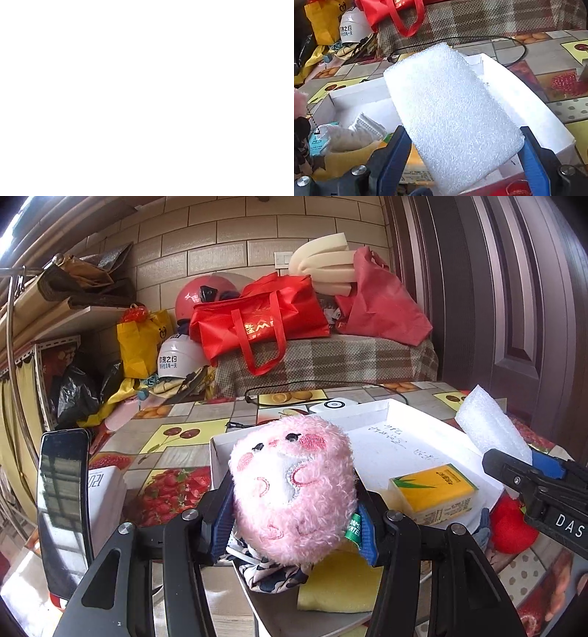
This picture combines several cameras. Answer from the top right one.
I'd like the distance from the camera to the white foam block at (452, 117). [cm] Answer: around 10.8 cm
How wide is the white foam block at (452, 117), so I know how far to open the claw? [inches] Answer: around 2.0 in
